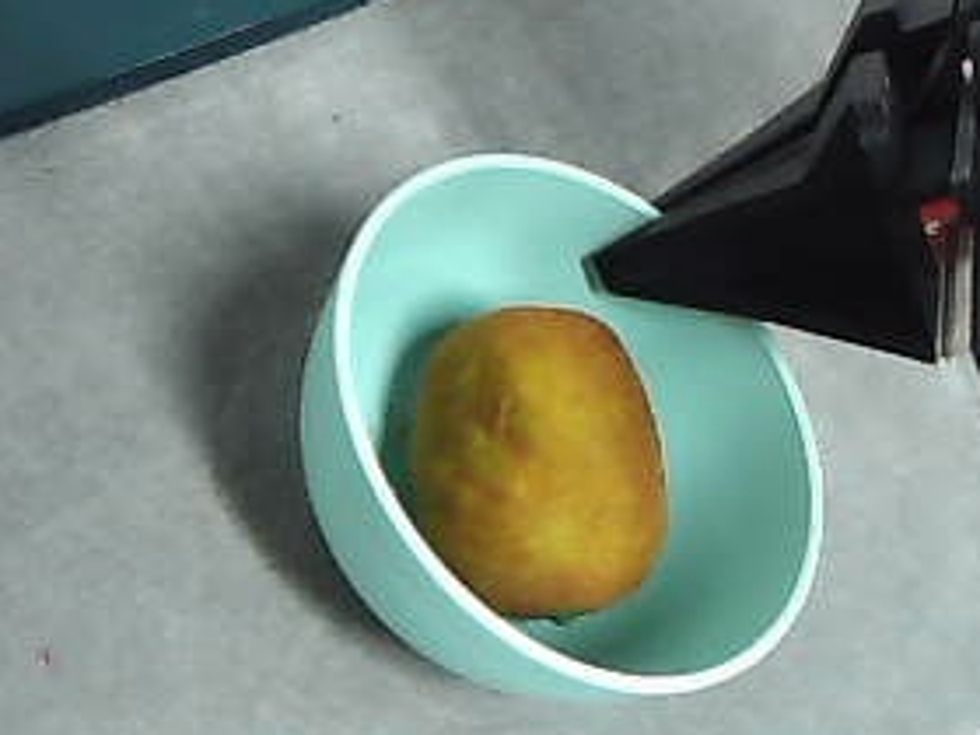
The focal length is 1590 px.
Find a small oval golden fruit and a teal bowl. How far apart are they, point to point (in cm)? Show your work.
Small oval golden fruit: at (537, 474), depth: about 32.6 cm
Teal bowl: at (484, 232), depth: about 35.4 cm
Gap in the image plane: about 5.7 cm
Depth gap = 35.4 - 32.6 = 2.8 cm
Straight-line distance = sqrt(gap in the image plane^2 + depth gap^2) = sqrt(5.7^2 + 2.8^2) = 6.4 cm
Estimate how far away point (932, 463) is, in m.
0.451
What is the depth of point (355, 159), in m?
0.393
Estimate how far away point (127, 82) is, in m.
0.366
